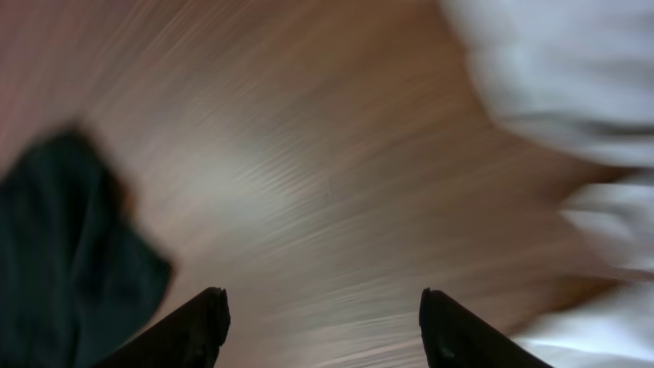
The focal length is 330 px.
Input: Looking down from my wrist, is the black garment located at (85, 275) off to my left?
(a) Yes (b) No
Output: a
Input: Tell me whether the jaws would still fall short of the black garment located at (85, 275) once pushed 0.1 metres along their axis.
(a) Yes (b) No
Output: a
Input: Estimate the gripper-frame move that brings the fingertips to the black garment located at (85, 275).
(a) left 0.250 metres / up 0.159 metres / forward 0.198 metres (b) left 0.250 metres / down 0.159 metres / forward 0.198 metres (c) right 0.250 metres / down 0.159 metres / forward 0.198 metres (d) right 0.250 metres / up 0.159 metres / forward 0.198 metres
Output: b
